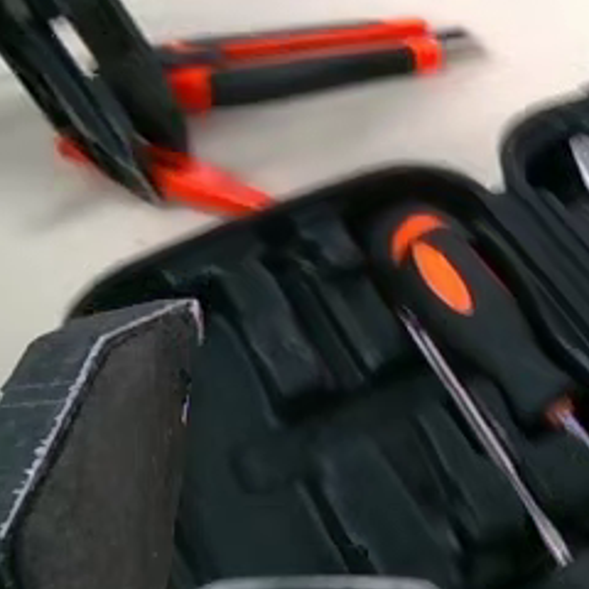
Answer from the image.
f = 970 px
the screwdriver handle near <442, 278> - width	1 inch
